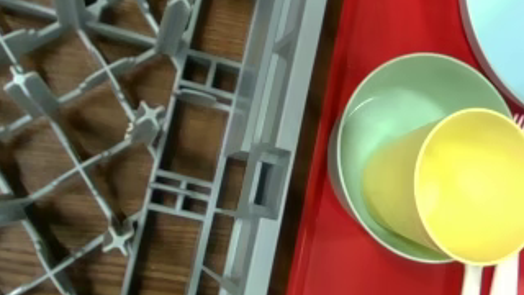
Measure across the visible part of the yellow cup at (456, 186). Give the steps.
True size ≈ 7.6 cm
Endpoints: (426, 126), (494, 262)
Size in pixels = sqrt((494 - 426)^2 + (262 - 126)^2) = 152 px
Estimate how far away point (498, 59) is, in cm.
37.6
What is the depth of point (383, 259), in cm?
33.8
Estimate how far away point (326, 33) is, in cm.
34.2
